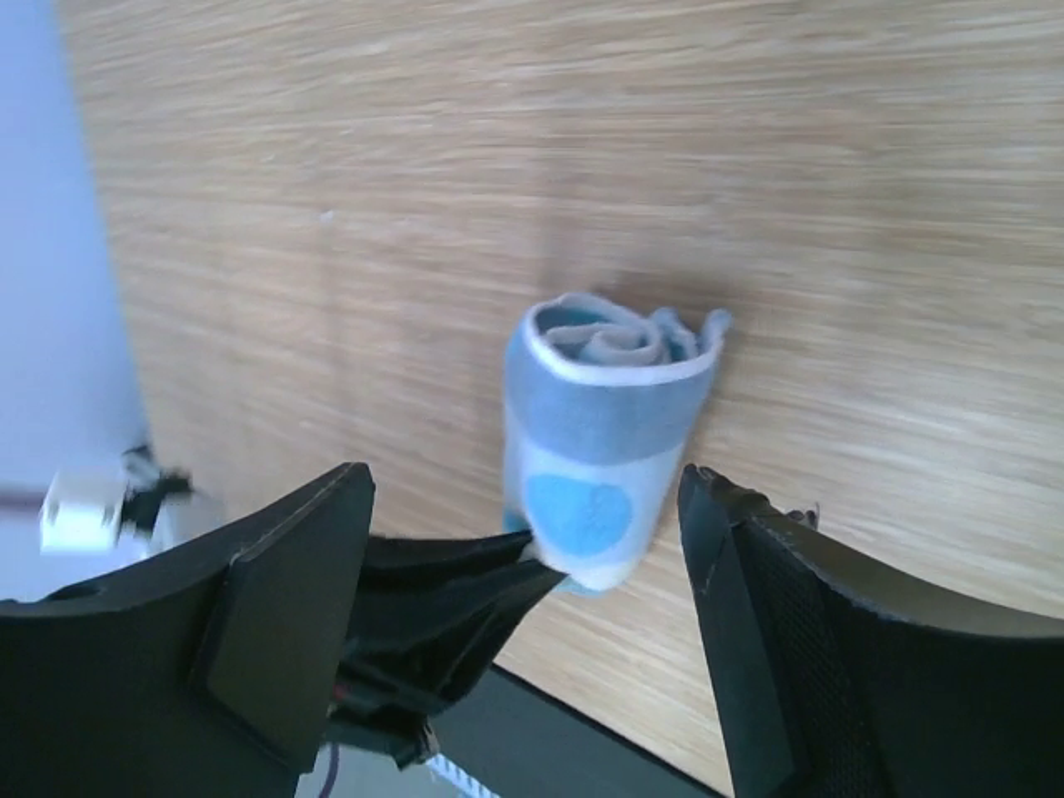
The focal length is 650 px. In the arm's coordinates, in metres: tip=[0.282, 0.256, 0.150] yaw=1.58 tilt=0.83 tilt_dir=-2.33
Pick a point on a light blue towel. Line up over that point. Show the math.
Light blue towel: at (607, 383)
Where the gripper would land: (692, 385)
Gap right in the picture ≈ -0.020 m
Gap up in the picture ≈ 0.001 m
Picture right, in the arm's axes = (cos(yaw), sin(yaw)) = (cos(1.58), sin(1.58)) = (-0.009, 1.000)
Picture up, in the arm's axes = (-sin(yaw), cos(yaw)) = (-1.000, -0.009)
Move = gap right × picture right + gap up × picture up = -0.020 × (-0.009, 1.000) + 0.001 × (-1.000, -0.009) = (-0.001, -0.020) m
Goal = tip + move = (0.282, 0.256) + (-0.001, -0.020) = (0.281, 0.236) m
Length of the move = √((-0.001)² + (-0.020)²) = 0.02002 m
Already lined up (within 0.02 m)? 0.02002 ≥ 0.02, so no
